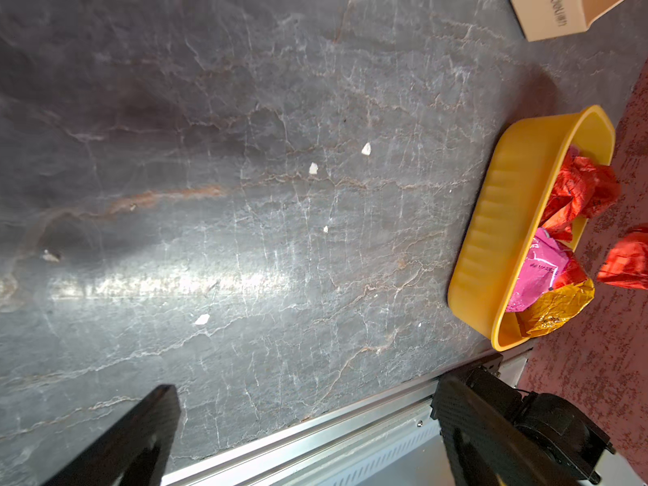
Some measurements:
The picture puts the point at 379,380 at a depth of 0.32 metres.
In camera coordinates, the point at 346,433 has a depth of 0.30 metres.
Straight-line distance, the point at 409,90 to the point at 58,266: 0.24 metres.
From the lens, the point at 58,266 is about 0.12 metres away.
